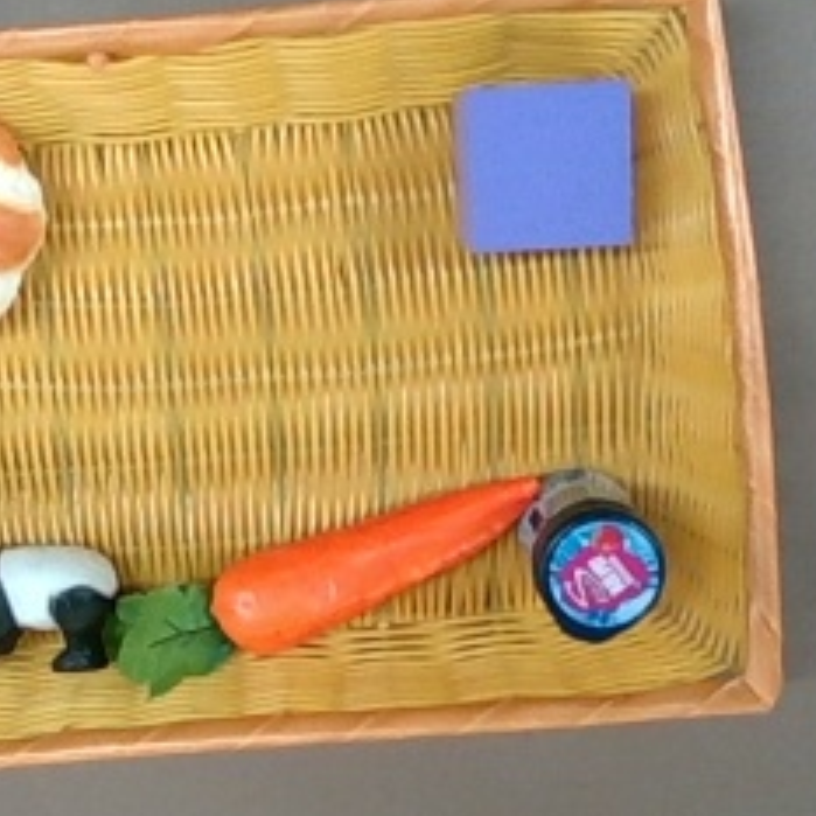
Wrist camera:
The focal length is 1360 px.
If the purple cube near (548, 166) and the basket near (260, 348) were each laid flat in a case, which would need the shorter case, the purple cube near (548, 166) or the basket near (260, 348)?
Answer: the purple cube
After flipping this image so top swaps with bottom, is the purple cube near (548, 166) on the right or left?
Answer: right
